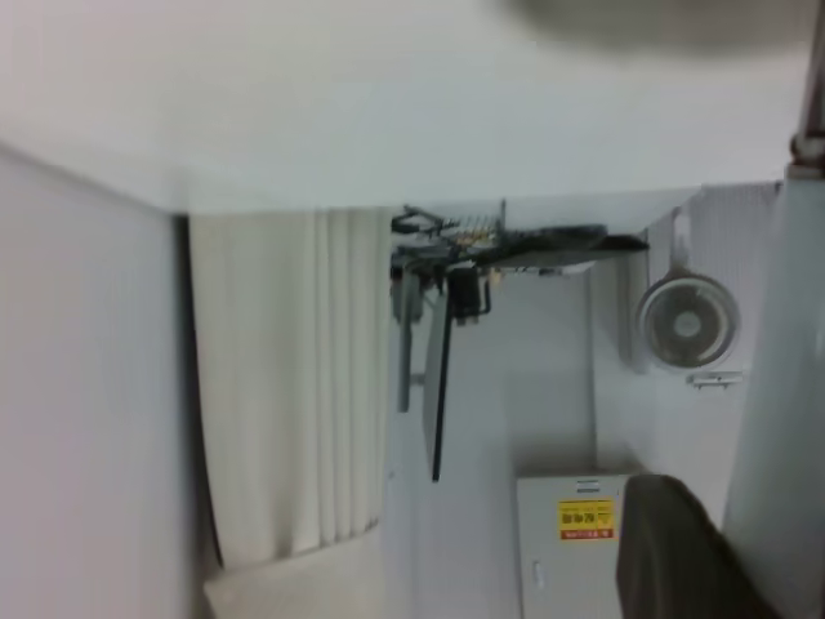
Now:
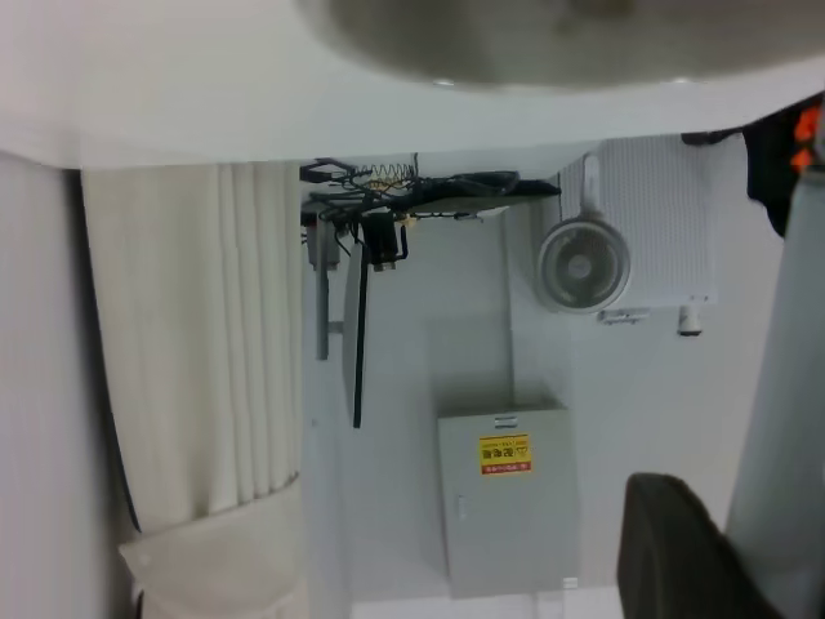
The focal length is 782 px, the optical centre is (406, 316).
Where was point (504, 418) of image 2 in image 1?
[586, 481]
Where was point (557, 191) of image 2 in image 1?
[645, 246]
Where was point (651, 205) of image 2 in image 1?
[745, 266]
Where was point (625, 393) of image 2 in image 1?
[716, 462]
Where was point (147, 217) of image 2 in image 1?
[247, 259]
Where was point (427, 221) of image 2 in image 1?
[511, 277]
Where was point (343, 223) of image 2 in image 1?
[428, 277]
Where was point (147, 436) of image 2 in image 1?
[236, 472]
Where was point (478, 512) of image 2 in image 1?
[557, 579]
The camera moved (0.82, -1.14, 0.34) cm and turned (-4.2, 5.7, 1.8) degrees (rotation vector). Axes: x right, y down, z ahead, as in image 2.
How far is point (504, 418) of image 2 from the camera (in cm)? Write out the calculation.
Same point in image 1: (586, 481)
Lens distortion: small
With the camera's turn undone = (586, 481) rotated by (4.2, -5.7, -1.8) degrees = (508, 415)
Disparity in x = 508 - 504 = 4 px, too small to triangulate
Depth ≈ 247.8 cm
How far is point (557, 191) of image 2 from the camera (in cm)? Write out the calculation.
Same point in image 1: (645, 246)
Lens distortion: small
With the camera's turn undone = (645, 246) rotated by (4.2, -5.7, -1.8) degrees = (561, 184)
Disparity in y = 184 - 191 = -7 px, too small to triangulate
Depth ≈ 164.1 cm
